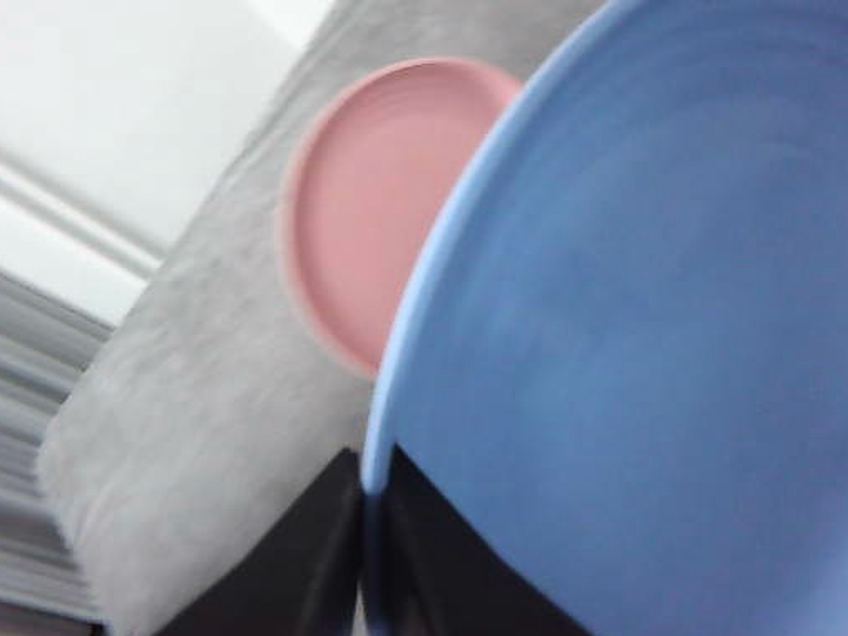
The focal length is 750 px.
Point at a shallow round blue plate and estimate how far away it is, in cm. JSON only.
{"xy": [634, 370], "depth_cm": 15.5}
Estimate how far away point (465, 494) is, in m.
0.137
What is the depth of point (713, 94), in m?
0.138
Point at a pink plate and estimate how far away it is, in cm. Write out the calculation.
Position in the image: (378, 164)
Endpoints: (308, 319), (439, 59)
Span in the image = sqrt((439 - 308)^2 + (319 - 59)^2) = 291 px
True span ≈ 16.7 cm
Depth = focal length * true span / span in the image = 750 * 16.7 / 291 = 43.0 cm
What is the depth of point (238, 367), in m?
0.700
